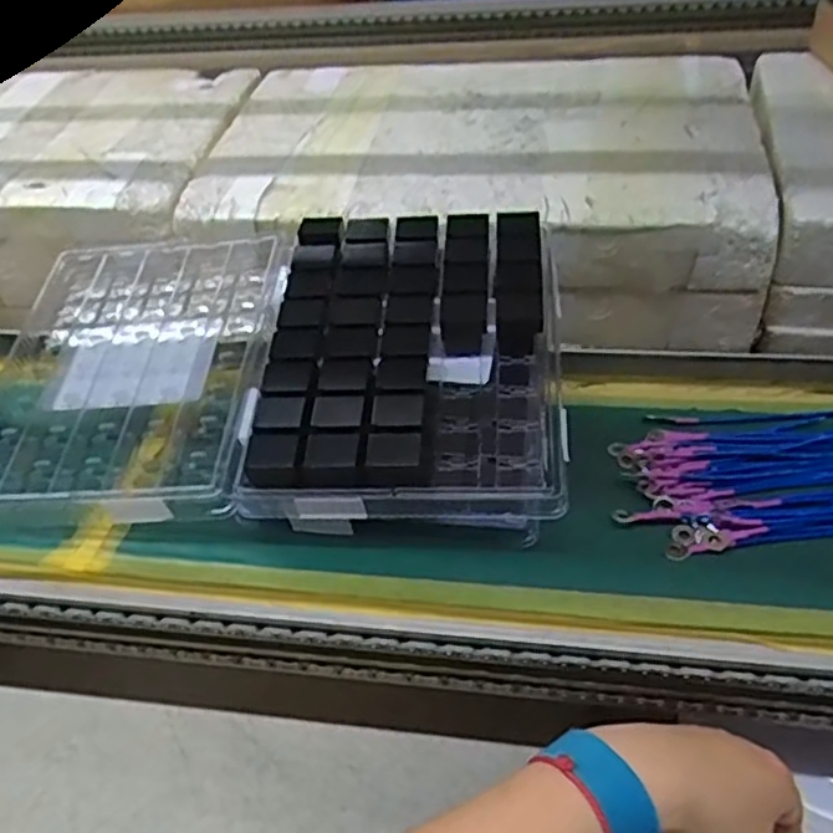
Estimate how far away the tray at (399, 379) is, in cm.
45.4
